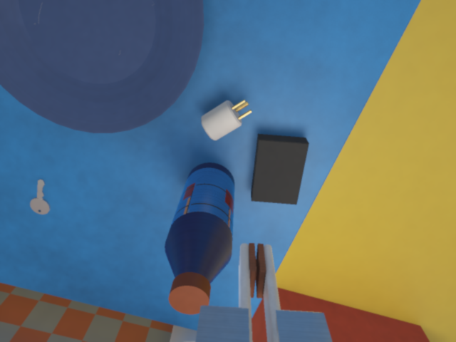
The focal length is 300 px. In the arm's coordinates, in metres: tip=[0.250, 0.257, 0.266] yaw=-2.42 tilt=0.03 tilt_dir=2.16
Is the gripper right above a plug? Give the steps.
Plug: at (223, 119)
Spot straight below the gripper: (246, 103)
Gap right in the picture ≈ -0.023 m
Gap up in the picture ≈ -0.012 m
Picture right, in the arm's axes = (cos(yaw), sin(yaw)) = (cos(-2.42), sin(-2.42)) = (-0.751, -0.661)
Picture up, in the arm's axes = (-sin(yaw), cos(yaw)) = (0.661, -0.751)
Move = gap right · picture right + gap up · picture up = -0.023 · (-0.751, -0.661) + (-0.012) · (0.661, -0.751) = (0.009, 0.024) m
Target = tip + move = (0.250, 0.257) + (0.009, 0.024) = (0.259, 0.281) m
Distance to move = √(0.009² + 0.024²) = 0.026 m
Lined up (within 0.02 m)? 0.026 ≥ 0.02, so no
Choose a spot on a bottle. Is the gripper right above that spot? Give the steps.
Bottle: at (200, 236)
Spot straight below the gripper: (246, 103)
Gap right in the picture ≈ -0.033 m
Gap up in the picture ≈ -0.081 m
Picture right, in the arm's axes = (cos(yaw), sin(yaw)) = (cos(-2.42), sin(-2.42)) = (-0.751, -0.661)
Picture up, in the arm's axes = (-sin(yaw), cos(yaw)) = (0.661, -0.751)
Move = gap right · picture right + gap up · picture up = -0.033 · (-0.751, -0.661) + (-0.081) · (0.661, -0.751) = (-0.029, 0.083) m
Target = tip + move = (0.250, 0.257) + (-0.029, 0.083) = (0.221, 0.340) m
Distance to move = √((-0.029)² + 0.083²) = 0.088 m
Lined up (within 0.02 m)? 0.088 ≥ 0.02, so no
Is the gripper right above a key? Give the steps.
Key: at (40, 200)
Spot straight below the gripper: (246, 103)
Gap right in the picture ≈ -0.261 m
Gap up in the picture ≈ -0.145 m
Picture right, in the arm's axes = (cos(yaw), sin(yaw)) = (cos(-2.42), sin(-2.42)) = (-0.751, -0.661)
Picture up, in the arm's axes = (-sin(yaw), cos(yaw)) = (0.661, -0.751)
Move = gap right · picture right + gap up · picture up = -0.261 · (-0.751, -0.661) + (-0.145) · (0.661, -0.751) = (0.100, 0.281) m
Target = tip + move = (0.250, 0.257) + (0.100, 0.281) = (0.350, 0.538) m
Distance to move = √(0.100² + 0.281²) = 0.298 m
Lined up (within 0.02 m)? 0.298 ≥ 0.02, so no
